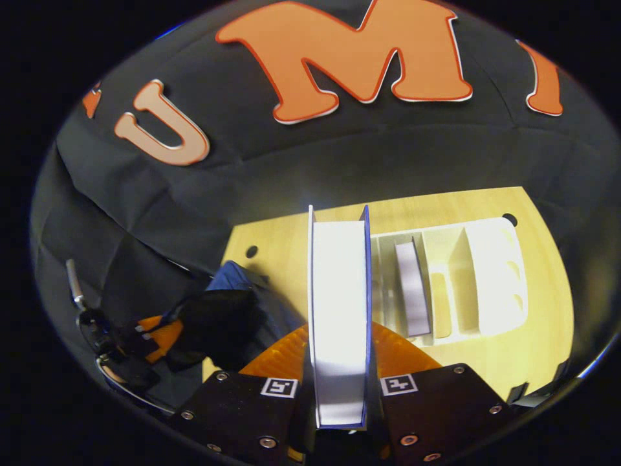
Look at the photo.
The estimated depth of the point at (x=488, y=309) from the camera is 234 mm.
The nearer to the camera, of the point at (x=370, y=118) and the bookshelf @ (x=486, y=285), is the bookshelf @ (x=486, y=285).
Of the point at (x=502, y=255) and the point at (x=345, y=235), the camera is farther from the point at (x=502, y=255).
The actual distance between the point at (x=370, y=118) and the point at (x=309, y=116) is close to 112 mm.
Measured from the camera, the point at (x=309, y=116) is 328 mm away.
